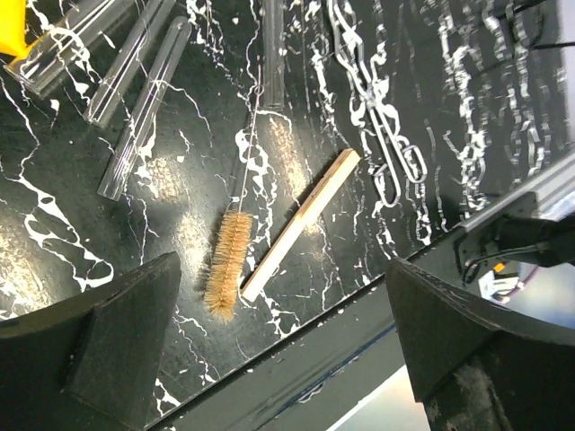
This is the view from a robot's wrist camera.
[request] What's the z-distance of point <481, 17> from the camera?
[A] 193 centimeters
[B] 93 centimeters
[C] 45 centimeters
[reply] C
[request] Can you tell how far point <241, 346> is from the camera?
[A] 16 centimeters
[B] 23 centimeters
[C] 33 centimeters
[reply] C
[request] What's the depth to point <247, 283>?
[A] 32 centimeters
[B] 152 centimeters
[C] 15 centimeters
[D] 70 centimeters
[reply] A
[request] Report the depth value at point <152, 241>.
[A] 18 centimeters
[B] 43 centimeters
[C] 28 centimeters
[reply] C
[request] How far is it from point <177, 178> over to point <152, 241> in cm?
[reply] 5 centimeters.
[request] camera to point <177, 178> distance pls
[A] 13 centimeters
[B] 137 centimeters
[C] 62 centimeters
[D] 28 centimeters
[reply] D
